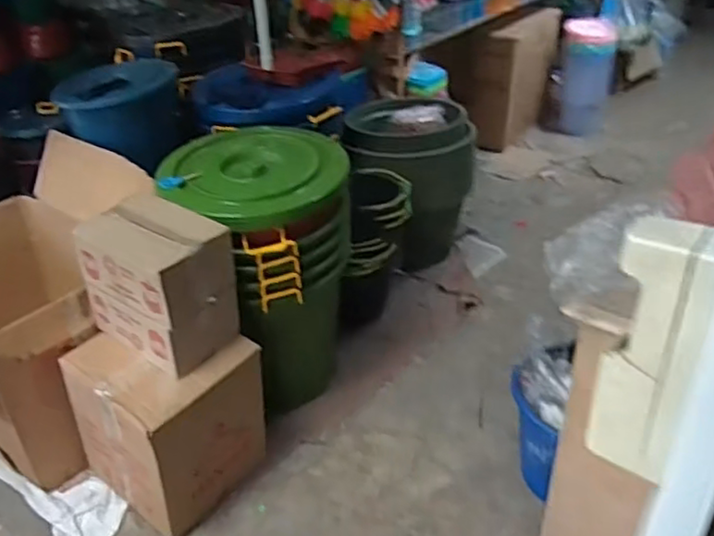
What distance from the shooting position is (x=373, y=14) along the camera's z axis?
7.439ft

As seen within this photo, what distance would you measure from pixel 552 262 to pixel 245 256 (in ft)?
2.17

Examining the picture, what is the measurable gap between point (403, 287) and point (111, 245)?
1.13 meters

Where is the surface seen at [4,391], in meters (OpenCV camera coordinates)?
(-0.812, 0.285, 1.426)

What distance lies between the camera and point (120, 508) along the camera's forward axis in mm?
1581

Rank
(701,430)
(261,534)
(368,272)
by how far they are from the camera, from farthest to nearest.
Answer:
(368,272)
(261,534)
(701,430)

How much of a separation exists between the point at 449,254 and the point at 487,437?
0.84 m

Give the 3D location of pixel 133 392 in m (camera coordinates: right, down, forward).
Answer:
(-0.484, 0.271, 1.378)

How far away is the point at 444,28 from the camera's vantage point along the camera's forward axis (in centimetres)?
259.2

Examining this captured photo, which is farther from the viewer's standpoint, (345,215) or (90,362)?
(345,215)

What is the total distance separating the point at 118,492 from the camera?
1.59 meters

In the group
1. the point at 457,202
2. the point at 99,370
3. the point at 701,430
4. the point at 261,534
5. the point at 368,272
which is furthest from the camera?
the point at 457,202

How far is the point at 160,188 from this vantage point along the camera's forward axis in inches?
58.69

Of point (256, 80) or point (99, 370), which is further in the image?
point (256, 80)

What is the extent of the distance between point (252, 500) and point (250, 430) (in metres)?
0.19

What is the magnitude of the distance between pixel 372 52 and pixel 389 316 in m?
0.96

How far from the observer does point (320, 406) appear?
6.219 ft

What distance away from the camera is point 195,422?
1441 millimetres

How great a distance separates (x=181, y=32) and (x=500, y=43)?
52.53 inches

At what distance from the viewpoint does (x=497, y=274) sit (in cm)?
233.5

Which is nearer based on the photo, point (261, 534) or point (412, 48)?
point (261, 534)

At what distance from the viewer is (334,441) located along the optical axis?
1838mm

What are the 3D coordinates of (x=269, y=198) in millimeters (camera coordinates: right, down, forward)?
(-215, -170, 1581)
